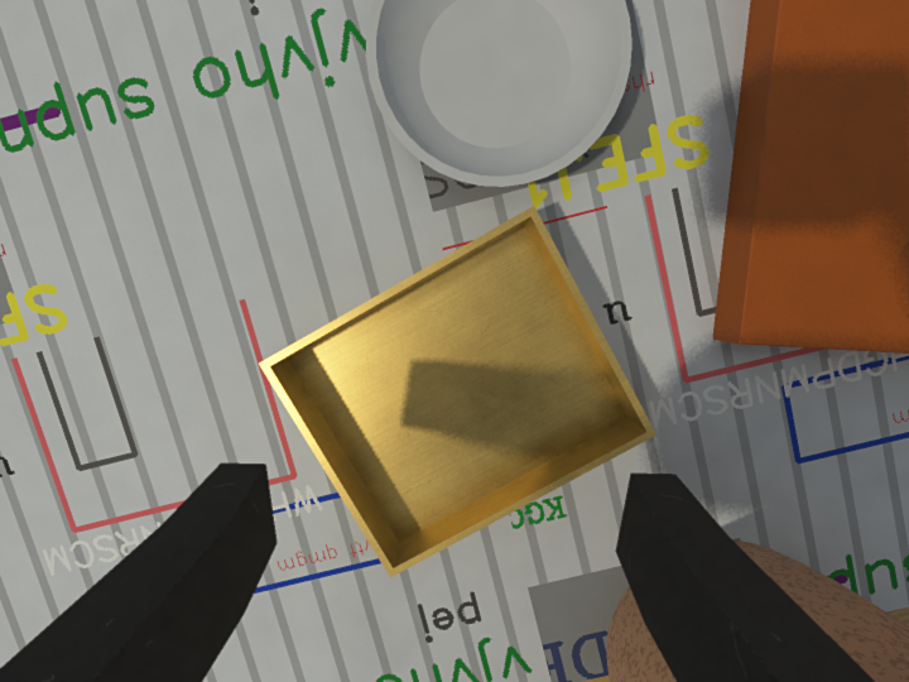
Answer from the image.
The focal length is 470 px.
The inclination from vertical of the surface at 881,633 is 2 degrees.
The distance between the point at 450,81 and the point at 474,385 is 4 inches.
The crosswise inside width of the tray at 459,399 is 3 inches.
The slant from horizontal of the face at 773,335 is 0 degrees.
